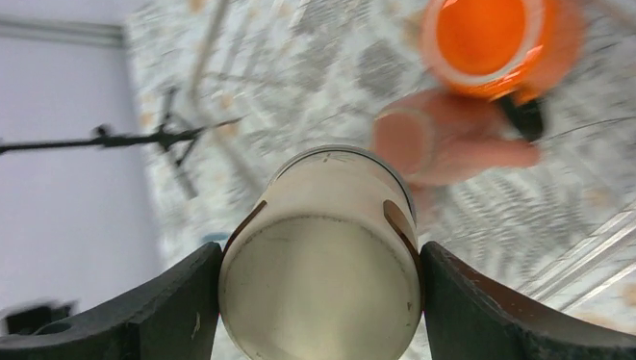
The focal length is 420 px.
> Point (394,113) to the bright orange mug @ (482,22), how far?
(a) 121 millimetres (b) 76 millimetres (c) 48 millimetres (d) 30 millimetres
b
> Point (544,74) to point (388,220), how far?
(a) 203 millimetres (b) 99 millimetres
a
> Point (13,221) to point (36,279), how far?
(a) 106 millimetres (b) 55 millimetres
a
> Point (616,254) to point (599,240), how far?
15 millimetres
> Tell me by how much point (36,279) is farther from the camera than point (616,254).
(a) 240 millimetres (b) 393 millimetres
b
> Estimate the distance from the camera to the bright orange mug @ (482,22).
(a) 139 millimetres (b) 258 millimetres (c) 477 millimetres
b
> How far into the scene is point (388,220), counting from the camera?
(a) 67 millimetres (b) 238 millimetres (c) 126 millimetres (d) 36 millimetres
c
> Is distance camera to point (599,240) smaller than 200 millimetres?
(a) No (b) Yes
a
